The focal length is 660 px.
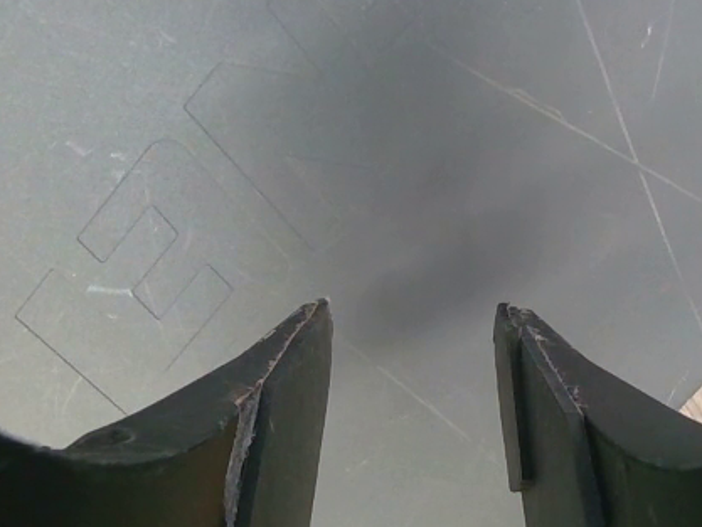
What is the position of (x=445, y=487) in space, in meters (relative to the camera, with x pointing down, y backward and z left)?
(0.067, -0.198, -0.029)

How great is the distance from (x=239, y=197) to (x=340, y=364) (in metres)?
0.05

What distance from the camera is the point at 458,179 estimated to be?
17.1 cm

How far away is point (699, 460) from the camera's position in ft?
0.20

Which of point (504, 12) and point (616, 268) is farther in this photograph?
point (616, 268)

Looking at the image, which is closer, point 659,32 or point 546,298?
point 659,32

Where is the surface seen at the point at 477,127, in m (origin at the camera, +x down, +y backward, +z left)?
(-0.035, -0.168, -0.033)

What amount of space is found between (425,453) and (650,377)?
0.07m

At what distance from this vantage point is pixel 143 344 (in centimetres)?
18.1

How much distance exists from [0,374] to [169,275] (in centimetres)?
5.1

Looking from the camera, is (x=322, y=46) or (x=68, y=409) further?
(x=68, y=409)

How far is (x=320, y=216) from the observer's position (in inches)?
6.81

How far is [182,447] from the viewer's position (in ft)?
0.24

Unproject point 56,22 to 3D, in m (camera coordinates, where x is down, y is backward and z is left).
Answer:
(-0.055, -0.158, 0.067)

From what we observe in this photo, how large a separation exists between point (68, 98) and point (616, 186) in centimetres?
14.1

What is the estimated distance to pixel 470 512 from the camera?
7.92 inches

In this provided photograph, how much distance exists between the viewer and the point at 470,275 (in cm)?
17.9

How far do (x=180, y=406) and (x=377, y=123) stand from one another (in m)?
0.10

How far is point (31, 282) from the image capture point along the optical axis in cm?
17.5

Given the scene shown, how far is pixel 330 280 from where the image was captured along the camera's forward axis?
0.584 ft

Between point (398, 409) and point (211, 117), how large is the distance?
9.5cm
